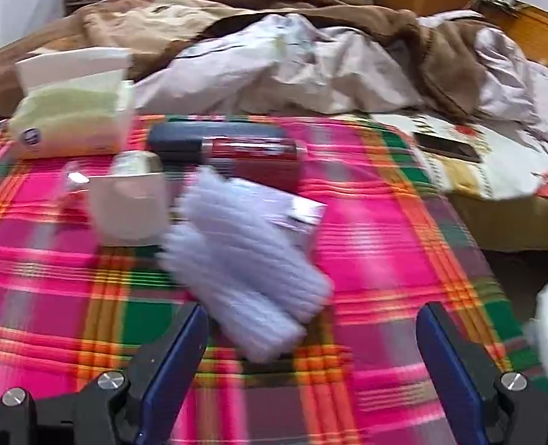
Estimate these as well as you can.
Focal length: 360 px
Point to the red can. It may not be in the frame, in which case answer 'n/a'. [251, 154]
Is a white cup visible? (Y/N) Y
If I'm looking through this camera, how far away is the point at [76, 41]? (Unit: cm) 72.6 centimetres
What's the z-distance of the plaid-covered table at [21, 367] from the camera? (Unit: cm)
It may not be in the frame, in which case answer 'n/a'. 17.8 centimetres
